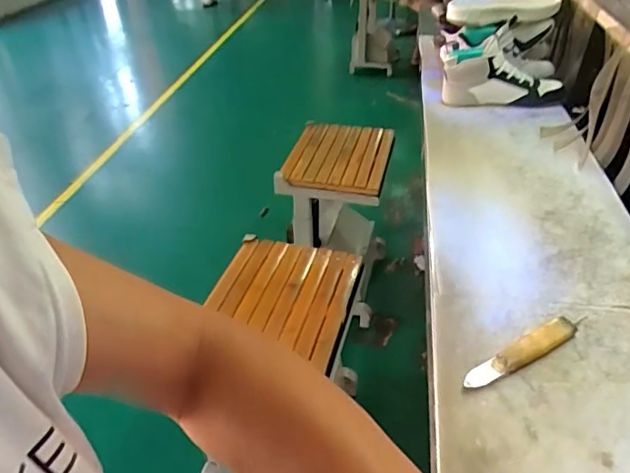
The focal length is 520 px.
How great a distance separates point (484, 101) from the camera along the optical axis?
1.189 meters

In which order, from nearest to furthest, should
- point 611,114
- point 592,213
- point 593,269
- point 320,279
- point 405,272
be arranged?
1. point 593,269
2. point 592,213
3. point 611,114
4. point 320,279
5. point 405,272

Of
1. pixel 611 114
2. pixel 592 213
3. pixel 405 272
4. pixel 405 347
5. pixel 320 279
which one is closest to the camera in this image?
pixel 592 213

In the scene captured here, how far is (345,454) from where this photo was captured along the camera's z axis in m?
0.321

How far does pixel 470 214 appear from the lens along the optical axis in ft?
2.780

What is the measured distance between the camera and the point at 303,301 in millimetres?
1098

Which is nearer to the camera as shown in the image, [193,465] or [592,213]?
[592,213]

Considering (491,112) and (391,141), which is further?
(391,141)

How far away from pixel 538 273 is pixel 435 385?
255mm

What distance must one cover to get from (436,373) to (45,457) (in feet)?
1.351

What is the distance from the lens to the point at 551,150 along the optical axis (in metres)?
1.001

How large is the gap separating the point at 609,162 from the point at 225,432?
0.873 m

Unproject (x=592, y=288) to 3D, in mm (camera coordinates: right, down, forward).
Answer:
(364, 69, 681)

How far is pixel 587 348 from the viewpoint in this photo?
602mm

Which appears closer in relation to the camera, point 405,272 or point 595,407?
point 595,407

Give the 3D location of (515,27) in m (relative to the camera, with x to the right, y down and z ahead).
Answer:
(0.460, -0.478, 1.187)

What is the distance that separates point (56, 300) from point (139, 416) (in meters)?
1.028

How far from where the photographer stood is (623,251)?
29.33 inches

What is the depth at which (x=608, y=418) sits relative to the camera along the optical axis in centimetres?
52.9

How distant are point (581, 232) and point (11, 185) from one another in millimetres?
762

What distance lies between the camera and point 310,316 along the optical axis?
42.09 inches

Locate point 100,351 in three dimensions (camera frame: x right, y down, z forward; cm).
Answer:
(-12.4, 6.7, 29.9)
